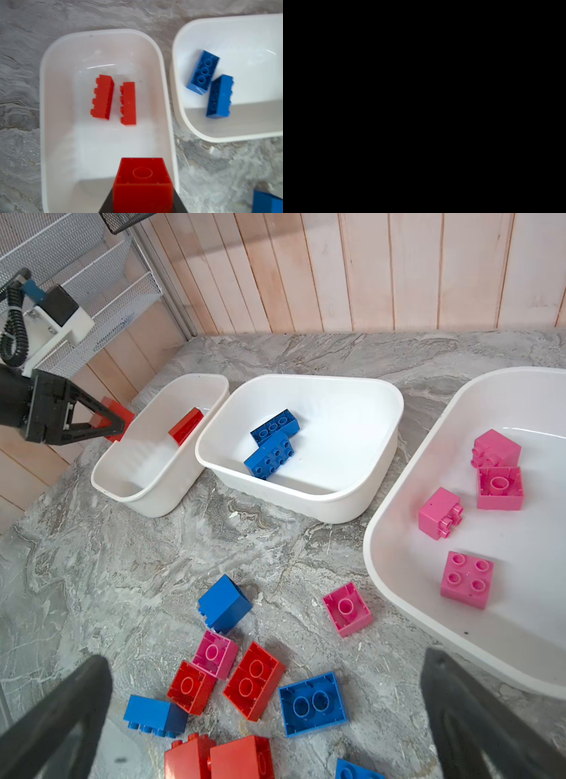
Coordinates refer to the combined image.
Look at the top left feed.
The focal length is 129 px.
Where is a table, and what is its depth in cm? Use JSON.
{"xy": [1, 98], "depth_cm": 22.6}
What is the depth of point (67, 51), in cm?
18.7
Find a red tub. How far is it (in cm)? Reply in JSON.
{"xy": [101, 146], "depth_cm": 22.0}
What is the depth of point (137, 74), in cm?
23.5
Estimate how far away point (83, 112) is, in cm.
22.4
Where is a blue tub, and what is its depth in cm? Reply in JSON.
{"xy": [260, 122], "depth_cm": 23.2}
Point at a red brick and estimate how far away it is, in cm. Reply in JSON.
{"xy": [143, 190], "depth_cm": 6.8}
